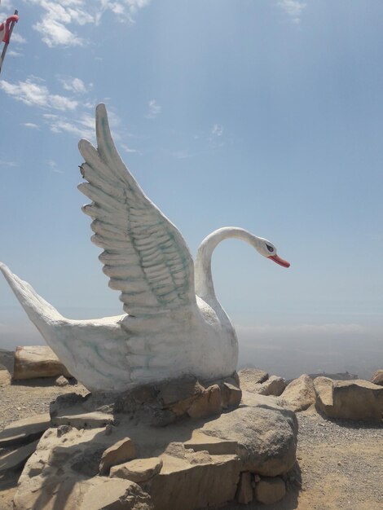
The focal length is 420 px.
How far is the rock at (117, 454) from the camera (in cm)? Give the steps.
Edges: (98, 467), (135, 446)
Physical span ≈ 34.2 cm
Apparent span = √((135 - 98)² + (467 - 446)²) = 43 px
Distance = focal length × physical span / apparent span = 420 × 34.2 / 43 = 334.0 cm
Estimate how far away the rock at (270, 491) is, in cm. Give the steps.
Edges: (254, 490), (286, 490)
Physical span ≈ 29.6 cm
Apparent span = 286 - 254 = 32 px
Distance = focal length × physical span / apparent span = 420 × 29.6 / 32 = 388.5 cm
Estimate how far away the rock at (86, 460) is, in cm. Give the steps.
Edges: (71, 469), (105, 449)
Physical span ≈ 32.5 cm
Apparent span = √((105 - 71)² + (469 - 449)²) = 39 px
Distance = focal length × physical span / apparent span = 420 × 32.5 / 39 = 350.0 cm
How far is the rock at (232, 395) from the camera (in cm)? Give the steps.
Edges: (228, 382), (228, 409)
Physical span ≈ 29.7 cm
Apparent span = 409 - 382 = 27 px
Distance = focal length × physical span / apparent span = 420 × 29.7 / 27 = 462.0 cm
